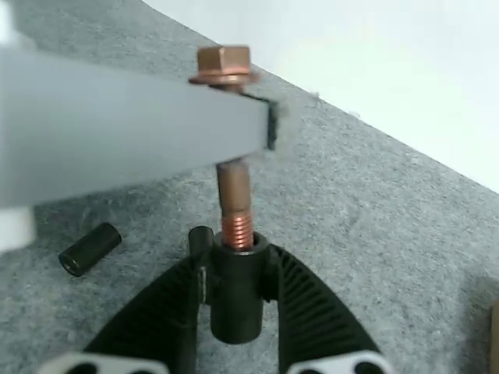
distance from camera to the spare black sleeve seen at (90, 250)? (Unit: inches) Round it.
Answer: 8 inches.
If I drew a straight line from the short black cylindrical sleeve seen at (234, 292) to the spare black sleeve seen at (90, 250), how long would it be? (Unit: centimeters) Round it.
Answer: 15 centimeters.
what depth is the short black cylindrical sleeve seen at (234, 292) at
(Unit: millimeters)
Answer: 107 millimeters.
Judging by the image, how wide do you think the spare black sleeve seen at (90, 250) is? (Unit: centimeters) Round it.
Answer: 2 centimeters.
